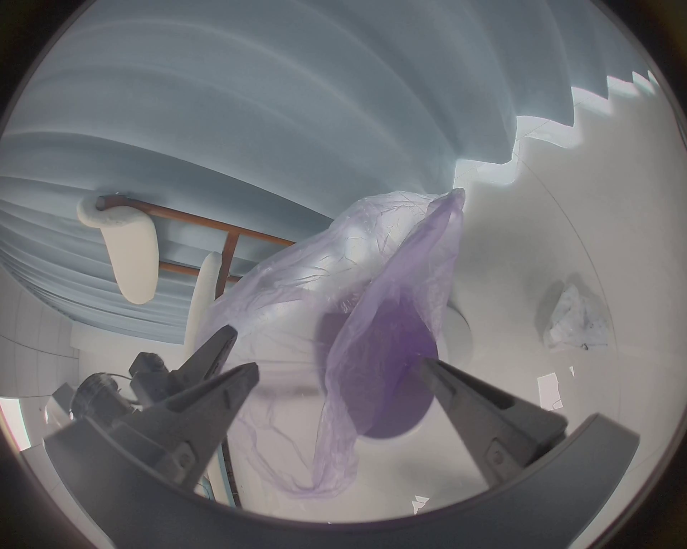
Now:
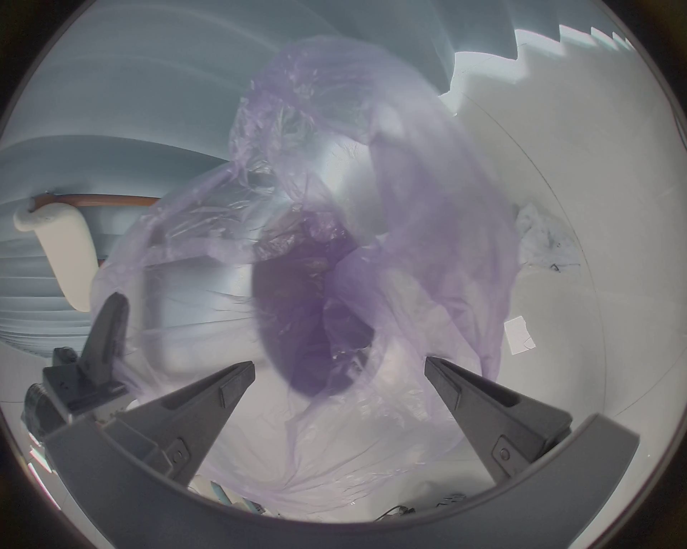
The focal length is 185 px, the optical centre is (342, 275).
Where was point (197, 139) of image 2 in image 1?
[281, 185]
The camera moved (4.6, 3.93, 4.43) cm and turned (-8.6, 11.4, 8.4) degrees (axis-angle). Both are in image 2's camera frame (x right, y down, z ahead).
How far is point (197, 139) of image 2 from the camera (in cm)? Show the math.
Same point in image 1: (281, 185)
Lens distortion: too large to triangulate
Depth ≈ 22.1 cm
